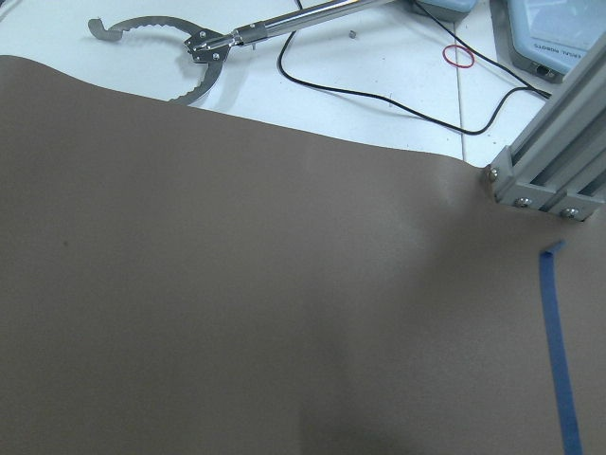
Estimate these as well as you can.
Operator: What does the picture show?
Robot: It shows a mostly empty brown work surface with a metal post and blue tape on the right, and a clawed tool, cable and devices on a white surface behind it.
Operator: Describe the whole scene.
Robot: A plain brown surface fills most of the view, with a strip of blue tape and the end of a metal frame post on the right. Behind it is a white surface holding a metal tool with curved, toothed jaws, a black cable and a small red loop. Parts of grey-blue devices show at the top right.
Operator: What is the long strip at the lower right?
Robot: A strip of blue tape
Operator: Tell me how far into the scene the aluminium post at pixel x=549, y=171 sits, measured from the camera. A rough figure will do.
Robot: 27 cm.
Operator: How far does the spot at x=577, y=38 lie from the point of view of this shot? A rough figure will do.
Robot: 55 cm.
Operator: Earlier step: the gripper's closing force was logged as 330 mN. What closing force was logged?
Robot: The logged closing force was 330 mN.
